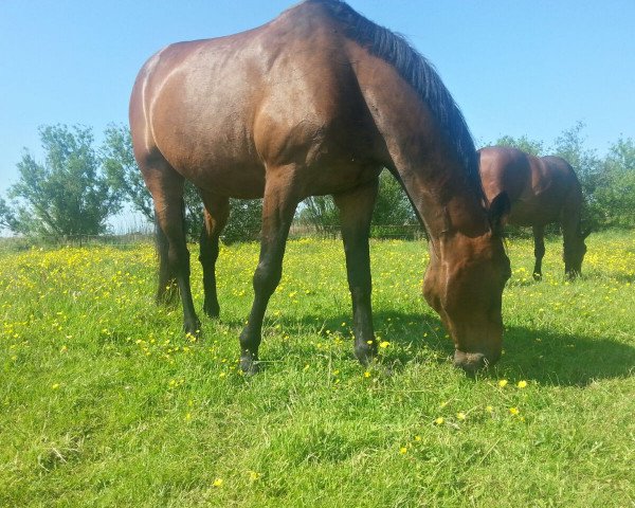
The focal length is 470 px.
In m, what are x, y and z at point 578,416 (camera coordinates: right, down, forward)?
(1.56, 0.97, 2.82)

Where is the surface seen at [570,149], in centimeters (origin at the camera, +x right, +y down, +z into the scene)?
(2162, -889, 4034)

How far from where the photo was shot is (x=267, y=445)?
2430 millimetres

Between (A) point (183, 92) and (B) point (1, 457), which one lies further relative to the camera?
(A) point (183, 92)

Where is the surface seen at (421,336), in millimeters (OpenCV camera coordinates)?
(995, 783, 4516)

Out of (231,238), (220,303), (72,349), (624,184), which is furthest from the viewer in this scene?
(624,184)

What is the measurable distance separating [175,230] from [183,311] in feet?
2.69

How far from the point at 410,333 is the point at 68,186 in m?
35.1

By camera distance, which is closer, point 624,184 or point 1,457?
point 1,457

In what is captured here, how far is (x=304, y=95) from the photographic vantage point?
10.8ft

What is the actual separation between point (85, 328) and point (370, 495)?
331 cm

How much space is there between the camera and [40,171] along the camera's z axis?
112ft

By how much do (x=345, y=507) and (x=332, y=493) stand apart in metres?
0.11

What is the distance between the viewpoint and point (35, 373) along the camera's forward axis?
3.53 meters

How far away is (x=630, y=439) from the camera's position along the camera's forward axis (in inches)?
99.4

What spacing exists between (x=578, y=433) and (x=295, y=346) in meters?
2.14

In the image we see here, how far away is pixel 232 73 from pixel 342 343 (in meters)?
2.46

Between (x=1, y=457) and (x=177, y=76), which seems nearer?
(x=1, y=457)

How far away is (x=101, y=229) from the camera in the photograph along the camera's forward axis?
35656 mm

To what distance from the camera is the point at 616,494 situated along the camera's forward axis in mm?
2088

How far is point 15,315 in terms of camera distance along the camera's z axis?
189 inches

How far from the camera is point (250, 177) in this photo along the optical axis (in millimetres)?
3947

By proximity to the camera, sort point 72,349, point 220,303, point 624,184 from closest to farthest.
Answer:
1. point 72,349
2. point 220,303
3. point 624,184
